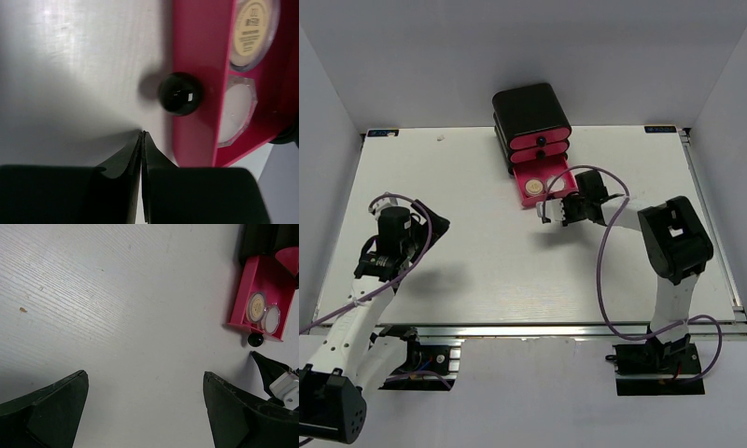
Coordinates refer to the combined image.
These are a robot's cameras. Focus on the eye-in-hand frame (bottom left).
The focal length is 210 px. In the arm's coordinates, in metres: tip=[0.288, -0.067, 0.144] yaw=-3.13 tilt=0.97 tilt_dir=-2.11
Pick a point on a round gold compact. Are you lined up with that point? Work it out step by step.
Round gold compact: at (257, 307)
Where the gripper would land if lowered straight down: (83, 357)
Error right in the image ~ 0.322 m
Error up in the image ~ 0.078 m
Image right, in the arm's axes = (cos(yaw), sin(yaw)) = (cos(-3.13), sin(-3.13)) = (-1.000, -0.012)
Image up, in the arm's axes = (-sin(yaw), cos(yaw)) = (0.012, -1.000)
Move = error right * image right + error up * image up = 0.322 * (-1.000, -0.012) + 0.078 * (0.012, -1.000) = (-0.321, -0.082) m
New position = tip + move = (0.288, -0.067) + (-0.321, -0.082) = (-0.033, -0.149) m
Length of the move = sqrt((-0.321)**2 + (-0.082)**2) = 0.331 m
Lined up (within 0.02 m)? 0.331 >= 0.02, so no
